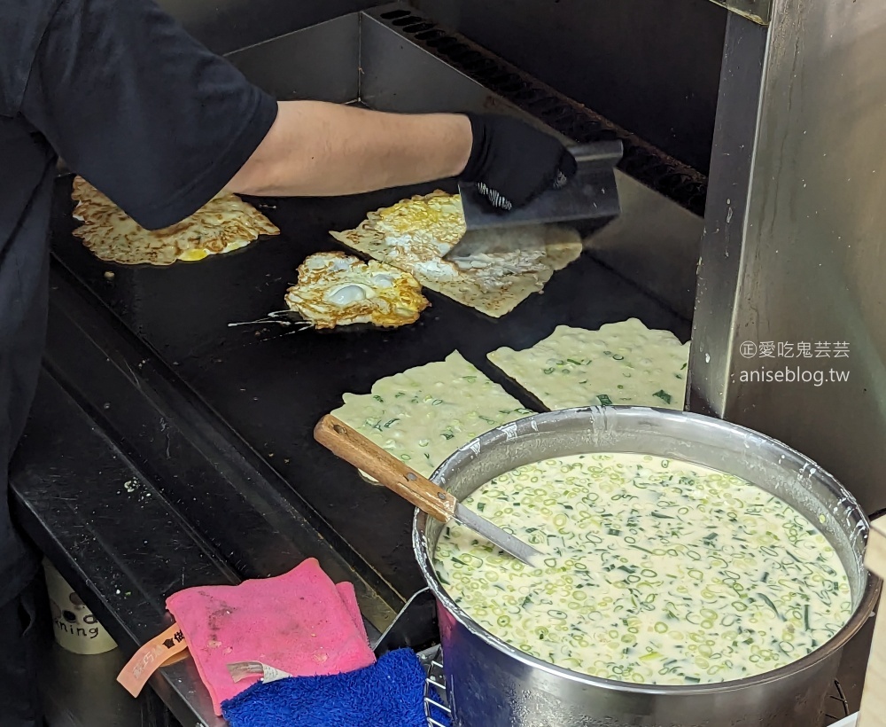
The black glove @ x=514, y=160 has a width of 0.3 ft.
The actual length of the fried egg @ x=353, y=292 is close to 0.5 ft.
